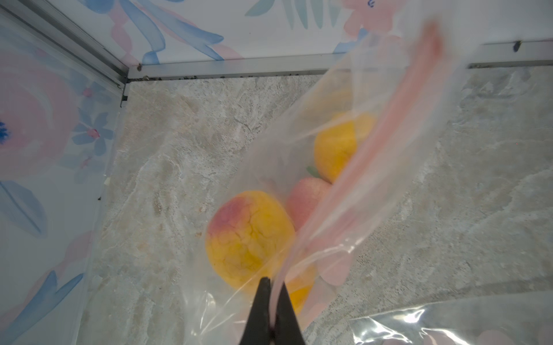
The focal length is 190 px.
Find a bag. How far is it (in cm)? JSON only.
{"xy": [258, 236], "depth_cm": 13.9}
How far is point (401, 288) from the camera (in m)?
0.18
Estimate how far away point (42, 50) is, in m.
0.26
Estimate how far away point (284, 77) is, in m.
0.25
